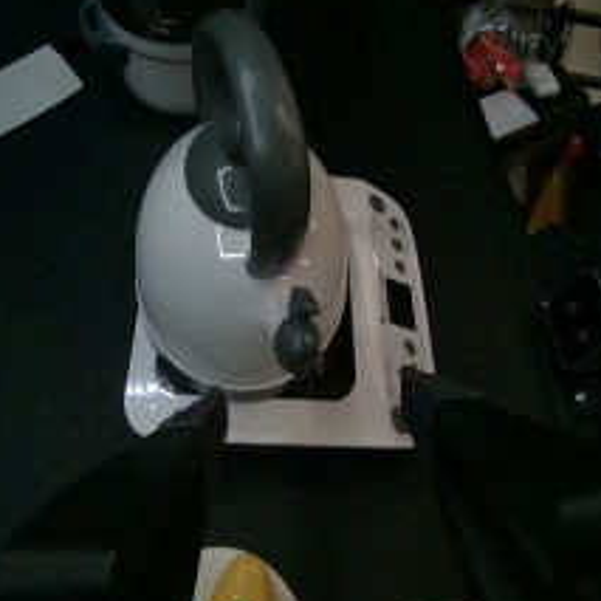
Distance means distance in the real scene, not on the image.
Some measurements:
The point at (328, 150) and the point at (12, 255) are 18.3 cm apart.
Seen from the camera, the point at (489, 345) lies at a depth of 24.5 cm.
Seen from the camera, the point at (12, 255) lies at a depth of 21.8 cm.
